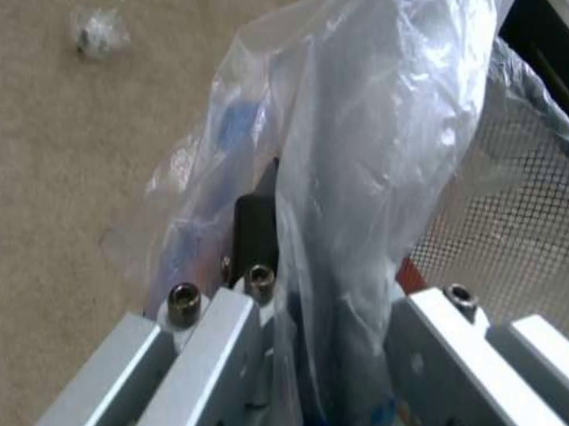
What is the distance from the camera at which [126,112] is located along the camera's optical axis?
0.650 meters

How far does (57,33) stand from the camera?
63.6cm

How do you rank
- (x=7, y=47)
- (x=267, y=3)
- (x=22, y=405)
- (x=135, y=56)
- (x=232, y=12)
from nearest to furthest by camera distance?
(x=22, y=405) → (x=7, y=47) → (x=135, y=56) → (x=232, y=12) → (x=267, y=3)

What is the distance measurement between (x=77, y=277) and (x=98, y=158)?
0.525 ft

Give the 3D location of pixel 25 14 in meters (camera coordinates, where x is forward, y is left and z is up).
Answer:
(0.616, 0.456, 0.262)

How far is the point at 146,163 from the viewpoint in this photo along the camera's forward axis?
0.630m

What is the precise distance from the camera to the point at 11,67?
562 mm

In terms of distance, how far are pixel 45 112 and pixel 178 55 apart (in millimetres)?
302

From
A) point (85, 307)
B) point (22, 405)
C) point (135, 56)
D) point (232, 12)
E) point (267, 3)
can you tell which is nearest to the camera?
point (22, 405)

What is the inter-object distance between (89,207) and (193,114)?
0.872 feet

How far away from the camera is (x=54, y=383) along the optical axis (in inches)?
17.07

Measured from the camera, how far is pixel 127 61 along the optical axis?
70.2 cm

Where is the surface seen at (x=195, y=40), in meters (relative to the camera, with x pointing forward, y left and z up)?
(0.841, 0.206, 0.300)

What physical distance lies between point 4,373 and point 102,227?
184mm

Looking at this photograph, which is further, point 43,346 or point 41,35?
point 41,35

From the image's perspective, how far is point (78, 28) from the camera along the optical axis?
2.041 ft

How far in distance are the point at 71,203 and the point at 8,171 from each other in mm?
89

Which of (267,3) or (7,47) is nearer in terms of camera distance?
(7,47)

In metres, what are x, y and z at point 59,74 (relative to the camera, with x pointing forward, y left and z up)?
(0.604, 0.383, 0.176)

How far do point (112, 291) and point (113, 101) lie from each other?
10.80 inches

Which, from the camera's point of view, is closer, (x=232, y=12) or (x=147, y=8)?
(x=147, y=8)

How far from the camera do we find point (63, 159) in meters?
0.548

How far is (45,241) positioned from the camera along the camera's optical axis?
1.602 ft
